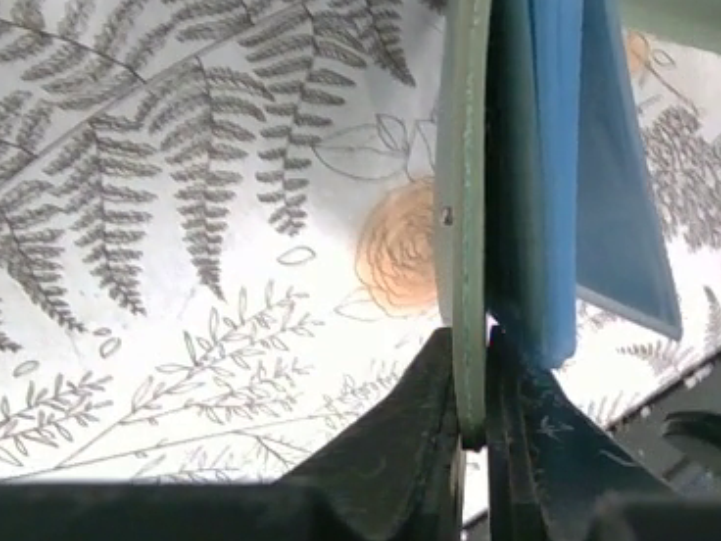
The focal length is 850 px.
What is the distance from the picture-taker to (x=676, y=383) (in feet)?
1.038

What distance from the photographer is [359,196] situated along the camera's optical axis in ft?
0.686

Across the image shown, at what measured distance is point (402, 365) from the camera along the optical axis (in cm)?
24.1

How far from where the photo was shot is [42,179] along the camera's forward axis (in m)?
0.174

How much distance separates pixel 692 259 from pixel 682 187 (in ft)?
0.107

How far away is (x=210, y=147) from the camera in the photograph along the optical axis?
7.33 inches

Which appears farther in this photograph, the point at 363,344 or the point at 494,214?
the point at 363,344

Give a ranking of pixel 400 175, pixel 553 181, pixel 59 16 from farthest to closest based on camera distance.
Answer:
pixel 400 175, pixel 59 16, pixel 553 181

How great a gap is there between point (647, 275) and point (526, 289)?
28 millimetres

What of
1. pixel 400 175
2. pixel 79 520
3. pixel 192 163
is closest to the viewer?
pixel 79 520

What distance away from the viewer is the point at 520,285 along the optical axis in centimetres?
11.1

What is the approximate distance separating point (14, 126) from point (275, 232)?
59 mm

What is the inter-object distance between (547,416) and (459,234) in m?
0.024

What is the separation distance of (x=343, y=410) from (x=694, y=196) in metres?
0.135

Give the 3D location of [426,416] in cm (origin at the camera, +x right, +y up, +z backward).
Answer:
(0.8, -1.7, -9.9)

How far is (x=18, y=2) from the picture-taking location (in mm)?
158

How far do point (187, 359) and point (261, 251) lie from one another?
0.031 m

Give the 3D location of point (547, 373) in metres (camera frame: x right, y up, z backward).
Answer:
(0.026, -0.014, -0.114)

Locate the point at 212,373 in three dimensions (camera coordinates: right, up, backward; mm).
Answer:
(-35, -25, -213)

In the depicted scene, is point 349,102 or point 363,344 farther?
point 363,344

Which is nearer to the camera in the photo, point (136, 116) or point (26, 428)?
point (136, 116)

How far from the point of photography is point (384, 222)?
0.707 ft

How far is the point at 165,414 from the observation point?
0.697ft
